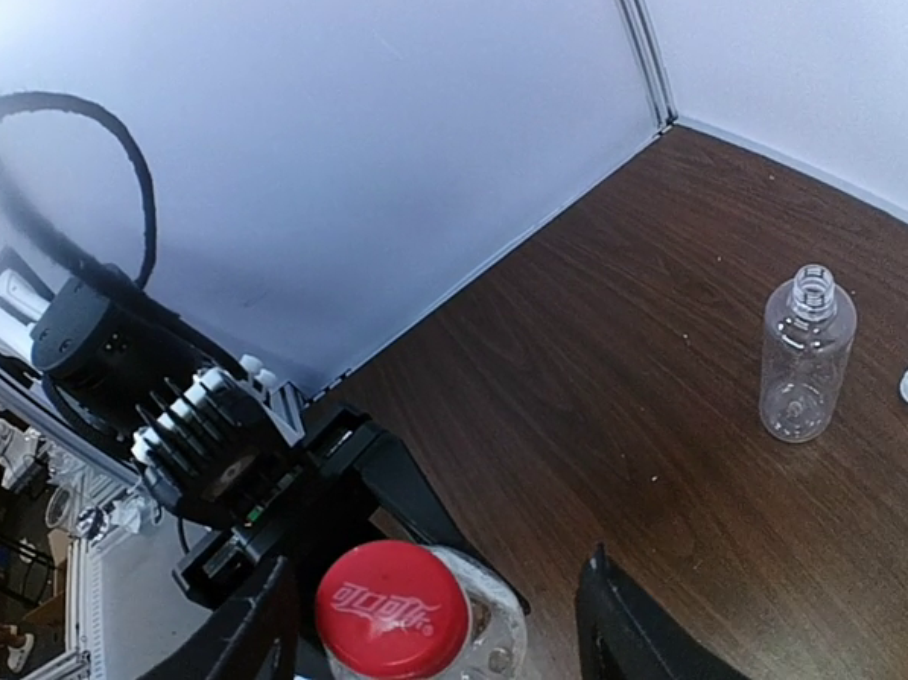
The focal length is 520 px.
Q: If the bottle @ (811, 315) were slid to the red cap @ (393, 610), which way would it move in the image, down or up?
A) down
B) up
A: A)
Q: Which sideways direction should the gripper take to stay clear of the bottle?
A) left
B) right
A: A)
Q: After the gripper moves 35 centimeters in its pointing direction, are the fingertips short of the point level with the bottle?
A) Yes
B) No
A: B)
Q: Looking at this image, is the bottle placed to the right or the left of the red cap @ (393, 610)?
A) left
B) right
A: B)
Q: Quick one: is the red cap @ (393, 610) farther from the lens than the bottle, or closer?
A) closer
B) farther
A: A)
